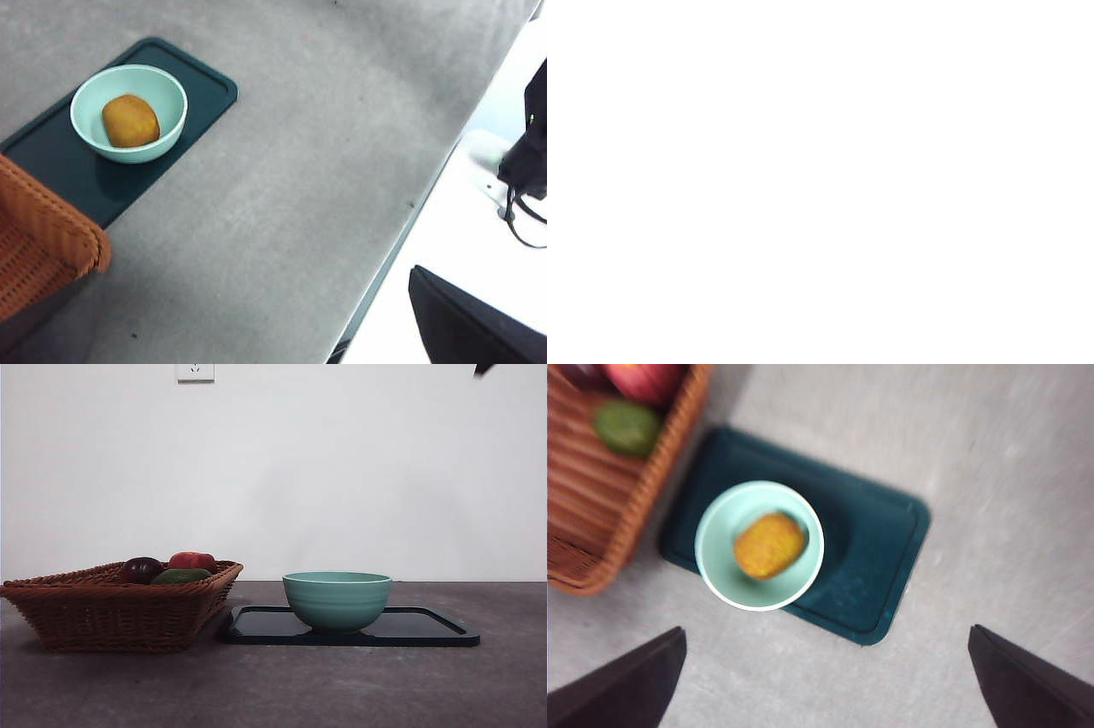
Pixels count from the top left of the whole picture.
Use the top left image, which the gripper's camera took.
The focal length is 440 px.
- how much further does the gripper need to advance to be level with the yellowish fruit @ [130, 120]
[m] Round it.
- Approx. 0.36 meters.
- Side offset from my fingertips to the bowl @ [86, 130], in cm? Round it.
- It comes to 19 centimeters to the left.
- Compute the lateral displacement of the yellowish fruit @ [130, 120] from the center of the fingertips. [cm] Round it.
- 14 centimeters to the left.
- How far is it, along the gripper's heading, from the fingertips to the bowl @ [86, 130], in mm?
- 365 millimeters along the approach axis.
